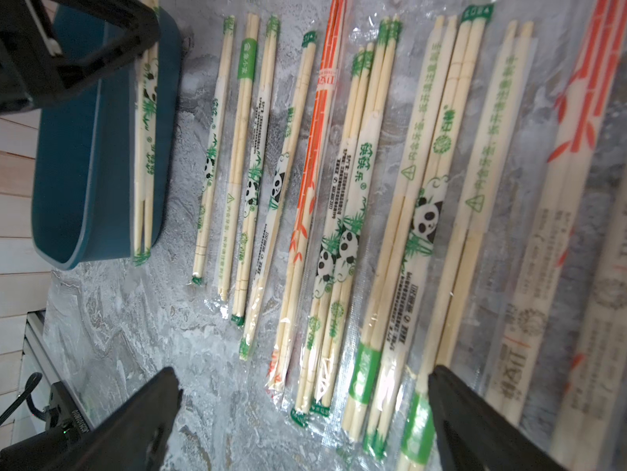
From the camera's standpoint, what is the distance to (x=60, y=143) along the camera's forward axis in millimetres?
273

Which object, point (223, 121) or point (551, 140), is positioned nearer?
point (551, 140)

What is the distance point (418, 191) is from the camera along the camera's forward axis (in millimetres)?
128

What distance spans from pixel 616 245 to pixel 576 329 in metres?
0.03

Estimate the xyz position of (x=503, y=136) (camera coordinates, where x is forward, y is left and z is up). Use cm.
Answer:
(11.1, -7.9, 3.9)

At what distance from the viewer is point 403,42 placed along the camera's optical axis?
139mm

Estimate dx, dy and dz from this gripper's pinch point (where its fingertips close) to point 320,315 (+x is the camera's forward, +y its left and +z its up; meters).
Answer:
(0.058, -0.005, 0.006)

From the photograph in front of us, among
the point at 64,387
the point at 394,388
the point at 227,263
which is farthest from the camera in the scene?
the point at 64,387

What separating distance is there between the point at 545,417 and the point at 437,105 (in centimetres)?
12.8

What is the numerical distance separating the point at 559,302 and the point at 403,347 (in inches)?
2.49

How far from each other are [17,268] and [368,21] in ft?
2.23

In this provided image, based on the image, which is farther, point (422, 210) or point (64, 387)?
point (64, 387)

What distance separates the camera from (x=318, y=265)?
155 millimetres

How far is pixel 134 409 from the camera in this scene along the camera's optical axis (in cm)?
6.8

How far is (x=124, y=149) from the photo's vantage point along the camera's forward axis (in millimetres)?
198

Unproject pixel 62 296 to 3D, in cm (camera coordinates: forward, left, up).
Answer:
(39.7, 38.6, -8.7)

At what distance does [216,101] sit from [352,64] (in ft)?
0.38

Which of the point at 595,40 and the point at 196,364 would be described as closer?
the point at 595,40

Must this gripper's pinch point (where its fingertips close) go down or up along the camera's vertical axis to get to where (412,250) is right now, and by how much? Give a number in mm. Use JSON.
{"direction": "up", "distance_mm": 43}

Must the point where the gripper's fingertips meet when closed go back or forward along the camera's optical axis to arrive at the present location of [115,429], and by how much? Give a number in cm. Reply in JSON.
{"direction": "back", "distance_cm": 3.4}

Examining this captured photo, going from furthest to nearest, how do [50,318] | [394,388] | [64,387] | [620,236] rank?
[50,318]
[64,387]
[394,388]
[620,236]

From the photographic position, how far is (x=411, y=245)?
12.8cm

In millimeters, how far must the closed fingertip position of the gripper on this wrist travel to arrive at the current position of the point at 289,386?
83

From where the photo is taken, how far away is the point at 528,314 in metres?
0.10

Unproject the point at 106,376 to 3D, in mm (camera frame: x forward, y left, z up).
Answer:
(305, 244, -155)

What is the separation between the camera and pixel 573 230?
10.1 cm

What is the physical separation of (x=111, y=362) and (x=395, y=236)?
347mm
